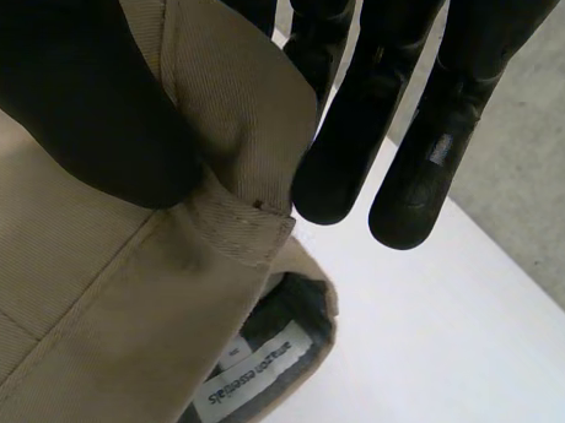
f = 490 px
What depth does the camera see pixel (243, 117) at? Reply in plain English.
From the viewpoint of this photo, pixel (243, 117) is 10.4 cm away.
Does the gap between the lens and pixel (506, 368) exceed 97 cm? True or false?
false
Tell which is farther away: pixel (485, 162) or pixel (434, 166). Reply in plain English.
For pixel (485, 162) versus pixel (434, 166), the deeper object is pixel (485, 162).
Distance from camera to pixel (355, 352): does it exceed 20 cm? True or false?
true
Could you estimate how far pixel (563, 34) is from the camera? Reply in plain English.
Looking through the camera, pixel (563, 34) is about 57.4 cm away.
